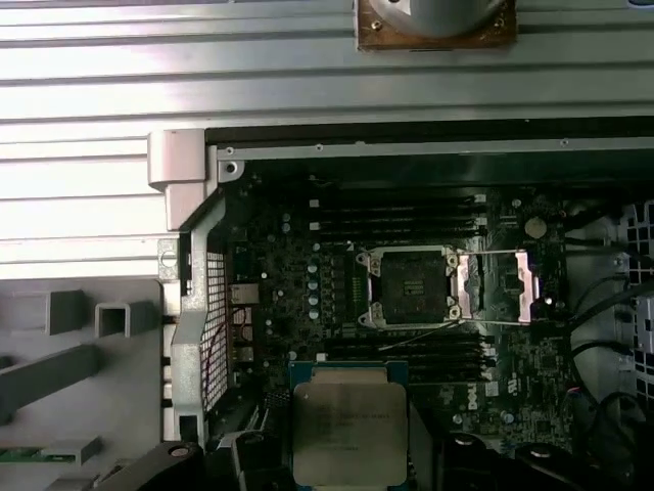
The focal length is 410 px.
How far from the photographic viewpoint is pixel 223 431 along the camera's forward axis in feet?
0.890

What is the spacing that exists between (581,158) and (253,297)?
259mm

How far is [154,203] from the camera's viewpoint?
39.5cm

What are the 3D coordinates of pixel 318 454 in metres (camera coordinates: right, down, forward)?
(-0.002, 0.076, 0.149)

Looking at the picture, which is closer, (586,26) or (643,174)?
(643,174)

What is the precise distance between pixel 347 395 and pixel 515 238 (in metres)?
0.286

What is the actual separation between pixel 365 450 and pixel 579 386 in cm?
30.4

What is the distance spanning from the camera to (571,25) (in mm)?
405

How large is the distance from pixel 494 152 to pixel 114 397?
38.5 centimetres

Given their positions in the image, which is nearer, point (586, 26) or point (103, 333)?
point (103, 333)

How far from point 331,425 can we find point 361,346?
0.723 feet

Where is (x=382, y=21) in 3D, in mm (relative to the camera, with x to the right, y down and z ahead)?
(56, -222, 393)

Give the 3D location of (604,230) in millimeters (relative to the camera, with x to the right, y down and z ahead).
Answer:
(272, -19, 390)

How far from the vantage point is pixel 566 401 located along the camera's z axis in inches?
14.47

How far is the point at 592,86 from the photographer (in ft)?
1.320

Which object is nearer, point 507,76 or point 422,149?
point 422,149

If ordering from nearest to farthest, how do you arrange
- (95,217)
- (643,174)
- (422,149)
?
(422,149)
(643,174)
(95,217)

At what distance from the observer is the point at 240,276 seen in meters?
0.362

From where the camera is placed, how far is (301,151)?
22.5cm

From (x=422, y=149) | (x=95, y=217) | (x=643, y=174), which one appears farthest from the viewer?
(x=95, y=217)

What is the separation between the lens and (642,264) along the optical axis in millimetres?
360

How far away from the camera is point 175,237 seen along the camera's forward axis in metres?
0.395

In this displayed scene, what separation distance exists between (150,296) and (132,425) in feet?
0.402
